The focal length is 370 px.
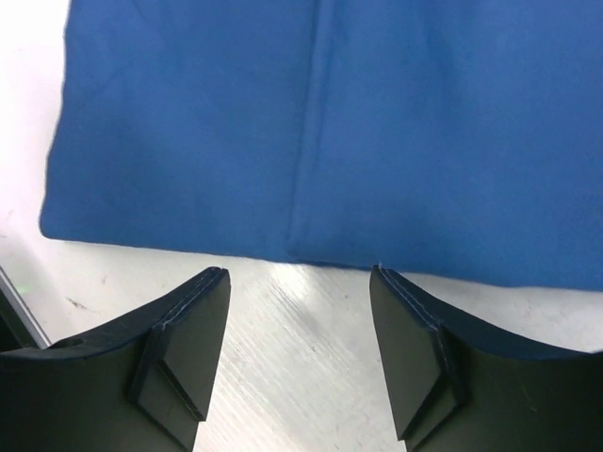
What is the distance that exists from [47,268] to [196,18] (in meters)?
0.203

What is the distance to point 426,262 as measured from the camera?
0.186m

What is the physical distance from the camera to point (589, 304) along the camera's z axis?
166 millimetres

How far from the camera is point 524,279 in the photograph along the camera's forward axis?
0.569 ft

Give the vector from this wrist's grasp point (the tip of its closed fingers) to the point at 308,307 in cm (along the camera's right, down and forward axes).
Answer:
(0.8, 2.7, 5.6)

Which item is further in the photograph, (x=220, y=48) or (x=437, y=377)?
(x=220, y=48)

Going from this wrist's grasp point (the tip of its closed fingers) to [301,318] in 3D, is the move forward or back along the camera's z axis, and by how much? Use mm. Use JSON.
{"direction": "forward", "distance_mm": 56}

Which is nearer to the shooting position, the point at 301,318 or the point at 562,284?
the point at 562,284

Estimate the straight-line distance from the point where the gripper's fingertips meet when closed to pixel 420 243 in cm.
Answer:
7.5

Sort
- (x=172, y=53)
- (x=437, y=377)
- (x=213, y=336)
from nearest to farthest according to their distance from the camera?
1. (x=437, y=377)
2. (x=213, y=336)
3. (x=172, y=53)

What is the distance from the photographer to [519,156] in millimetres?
176

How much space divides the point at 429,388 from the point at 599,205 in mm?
141

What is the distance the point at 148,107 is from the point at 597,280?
0.862ft

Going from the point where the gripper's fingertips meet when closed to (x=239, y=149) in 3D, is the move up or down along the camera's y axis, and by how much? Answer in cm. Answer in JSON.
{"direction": "up", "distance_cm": 6.3}

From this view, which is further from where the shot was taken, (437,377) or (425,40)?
(425,40)

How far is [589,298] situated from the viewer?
166 mm

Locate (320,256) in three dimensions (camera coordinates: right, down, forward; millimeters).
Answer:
(12, 17, 202)

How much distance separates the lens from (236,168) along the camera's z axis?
0.218m

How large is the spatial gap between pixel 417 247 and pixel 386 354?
0.248ft

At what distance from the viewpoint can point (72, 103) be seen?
0.260 metres

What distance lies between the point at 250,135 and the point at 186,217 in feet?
0.207

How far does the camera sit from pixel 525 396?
50mm

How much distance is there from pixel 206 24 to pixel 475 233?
0.198 m

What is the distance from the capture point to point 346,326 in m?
0.198

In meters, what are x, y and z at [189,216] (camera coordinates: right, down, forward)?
(-0.067, -0.005, 0.225)

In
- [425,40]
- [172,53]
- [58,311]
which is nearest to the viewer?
[425,40]

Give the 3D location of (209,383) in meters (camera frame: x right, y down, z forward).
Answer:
(-0.030, 0.053, 0.124)
